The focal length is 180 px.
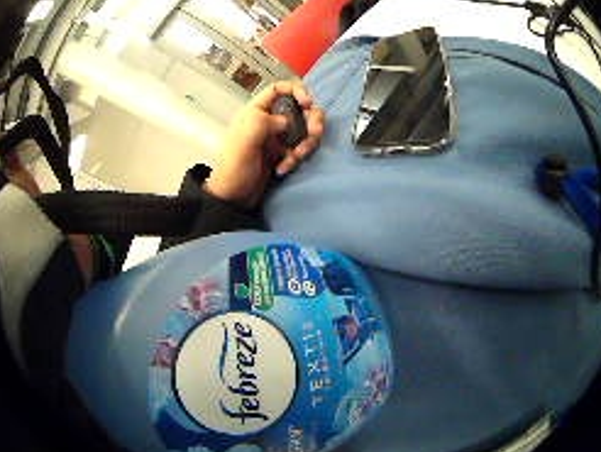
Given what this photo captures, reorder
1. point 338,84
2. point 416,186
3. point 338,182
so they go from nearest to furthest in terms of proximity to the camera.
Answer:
point 416,186 → point 338,182 → point 338,84

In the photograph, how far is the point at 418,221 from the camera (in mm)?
74

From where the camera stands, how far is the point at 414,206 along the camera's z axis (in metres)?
0.077

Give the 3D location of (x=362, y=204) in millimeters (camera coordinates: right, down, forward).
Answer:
(34, -12, 97)

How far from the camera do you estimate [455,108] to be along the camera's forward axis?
0.071 metres

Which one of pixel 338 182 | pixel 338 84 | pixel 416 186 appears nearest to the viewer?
pixel 416 186

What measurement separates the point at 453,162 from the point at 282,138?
0.134 meters

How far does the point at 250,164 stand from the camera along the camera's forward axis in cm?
13.1

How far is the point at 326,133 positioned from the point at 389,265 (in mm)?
126

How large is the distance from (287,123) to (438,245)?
0.138 metres

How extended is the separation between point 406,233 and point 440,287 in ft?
0.105

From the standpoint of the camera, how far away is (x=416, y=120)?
0.279ft

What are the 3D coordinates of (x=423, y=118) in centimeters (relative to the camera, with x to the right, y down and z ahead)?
(7.2, -6.1, 8.2)

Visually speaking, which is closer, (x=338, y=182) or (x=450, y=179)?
(x=450, y=179)

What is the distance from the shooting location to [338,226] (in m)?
0.104

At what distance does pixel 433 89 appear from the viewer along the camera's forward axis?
7.8cm

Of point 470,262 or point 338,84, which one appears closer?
point 470,262

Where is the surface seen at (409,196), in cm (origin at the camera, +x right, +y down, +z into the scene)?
(5.2, -1.3, 7.9)

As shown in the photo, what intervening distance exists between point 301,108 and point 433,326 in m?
0.184

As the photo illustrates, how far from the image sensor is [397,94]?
0.098 metres

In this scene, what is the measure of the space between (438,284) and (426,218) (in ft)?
0.108

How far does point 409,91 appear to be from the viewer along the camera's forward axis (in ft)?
0.300

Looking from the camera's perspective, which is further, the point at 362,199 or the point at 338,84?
the point at 338,84
